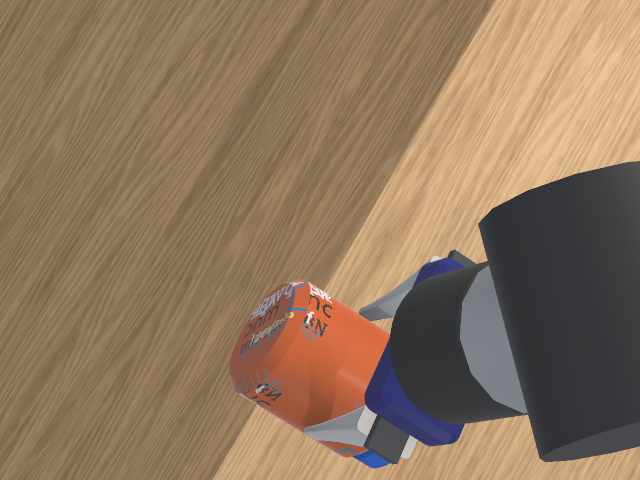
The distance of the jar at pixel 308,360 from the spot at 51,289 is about 1.3m.
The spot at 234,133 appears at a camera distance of 2.4m.
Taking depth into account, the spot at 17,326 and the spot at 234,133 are 0.4m apart.
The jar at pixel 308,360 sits 1.0m from the camera.
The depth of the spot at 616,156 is 1.4m.
